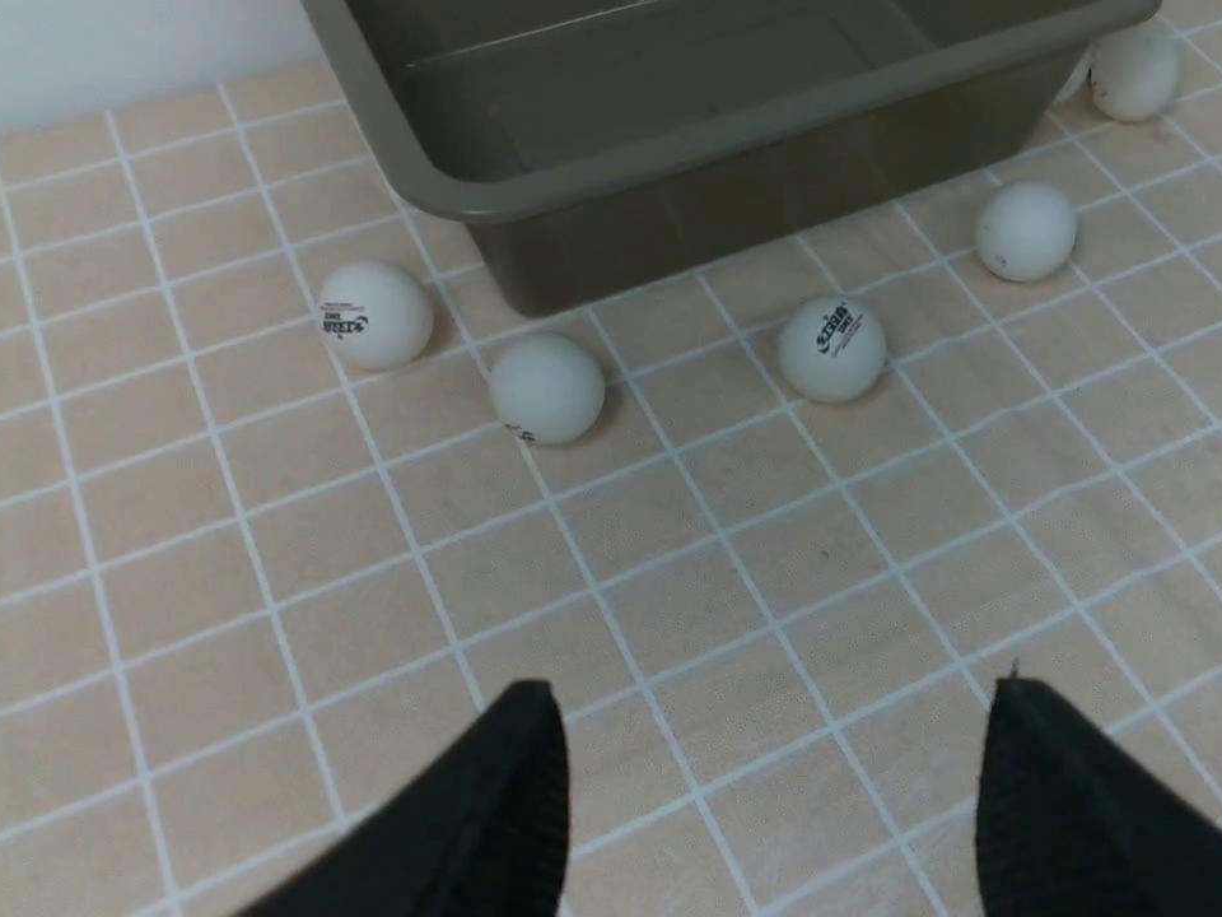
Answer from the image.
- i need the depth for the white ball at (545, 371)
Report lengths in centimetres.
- 39.1 centimeters.
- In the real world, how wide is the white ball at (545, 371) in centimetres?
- 3.9 centimeters.
